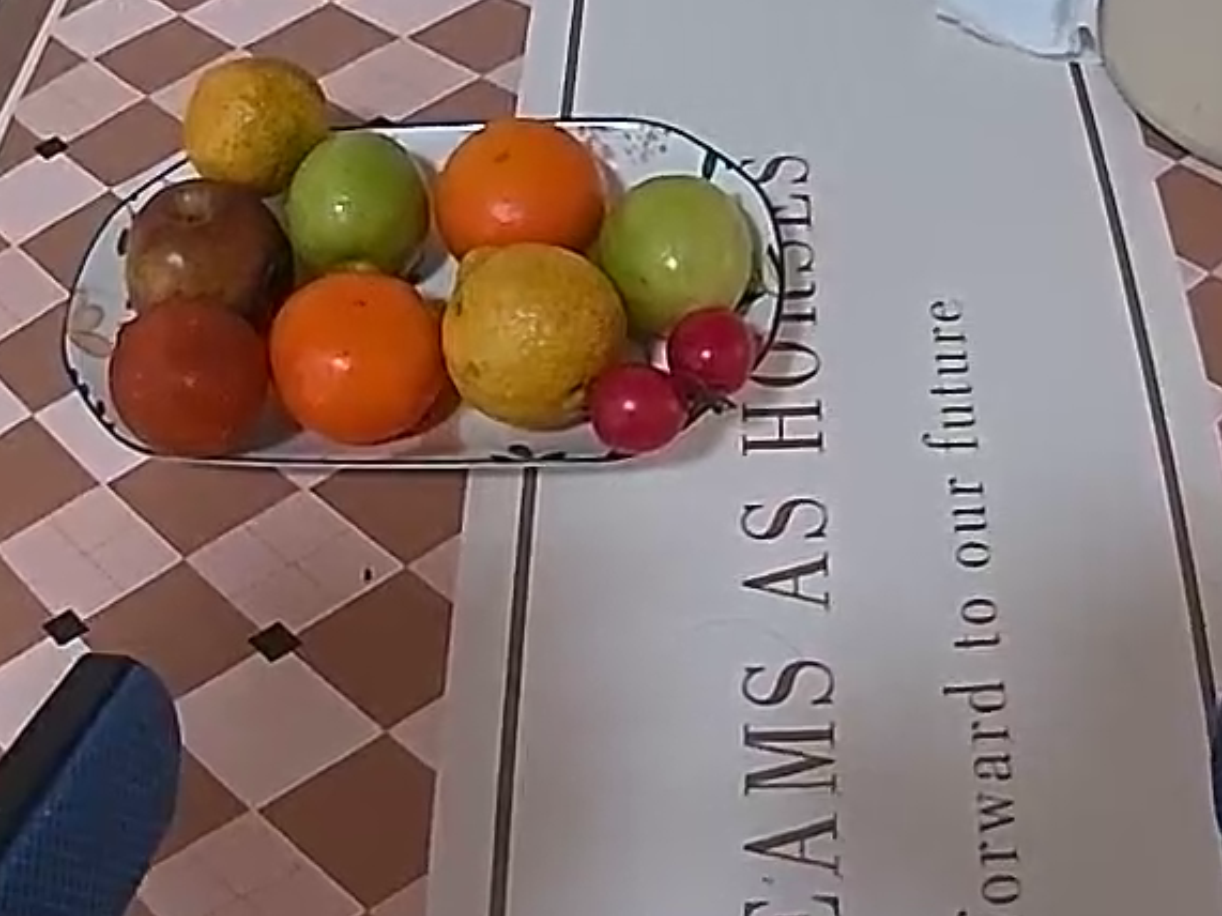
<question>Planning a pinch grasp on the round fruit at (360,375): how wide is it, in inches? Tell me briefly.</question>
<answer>About 2.3 inches, judging by the image.</answer>
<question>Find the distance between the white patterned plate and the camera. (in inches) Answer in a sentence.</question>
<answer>The depth is 17.8 inches.</answer>
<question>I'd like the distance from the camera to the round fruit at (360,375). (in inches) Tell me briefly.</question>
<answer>16.9 inches.</answer>
